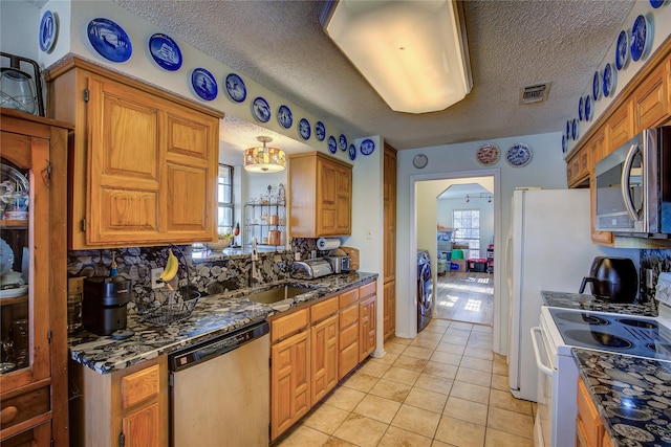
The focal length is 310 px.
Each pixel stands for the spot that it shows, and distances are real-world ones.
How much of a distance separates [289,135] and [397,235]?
82.5 inches

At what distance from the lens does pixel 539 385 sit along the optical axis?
78.3 inches

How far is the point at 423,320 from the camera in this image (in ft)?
13.5

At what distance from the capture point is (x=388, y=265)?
3693 mm

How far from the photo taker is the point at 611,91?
67.4 inches

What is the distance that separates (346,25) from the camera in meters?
1.29

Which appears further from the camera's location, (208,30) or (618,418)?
(208,30)

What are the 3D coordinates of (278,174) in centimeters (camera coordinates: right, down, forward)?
(-71, -61, 385)

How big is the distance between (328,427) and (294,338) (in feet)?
2.26

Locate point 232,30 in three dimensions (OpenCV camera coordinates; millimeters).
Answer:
(-528, -986, 1584)

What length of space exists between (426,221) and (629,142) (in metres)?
3.72

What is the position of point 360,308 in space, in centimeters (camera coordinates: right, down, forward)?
(23, 81, 294)

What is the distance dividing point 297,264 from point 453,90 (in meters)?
1.87

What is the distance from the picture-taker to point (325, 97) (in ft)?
7.85

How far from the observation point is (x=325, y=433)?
6.84 feet

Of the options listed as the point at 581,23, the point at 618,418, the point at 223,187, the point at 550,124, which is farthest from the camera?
the point at 223,187

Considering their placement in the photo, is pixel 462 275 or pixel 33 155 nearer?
pixel 33 155

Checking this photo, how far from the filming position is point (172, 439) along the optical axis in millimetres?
1334

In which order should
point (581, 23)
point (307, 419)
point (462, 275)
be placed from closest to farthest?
1. point (581, 23)
2. point (307, 419)
3. point (462, 275)

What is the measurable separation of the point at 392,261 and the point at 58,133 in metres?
3.29

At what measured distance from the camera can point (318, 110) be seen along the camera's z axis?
8.77 ft

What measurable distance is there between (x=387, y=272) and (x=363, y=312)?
2.64ft

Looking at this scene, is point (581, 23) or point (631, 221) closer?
point (631, 221)
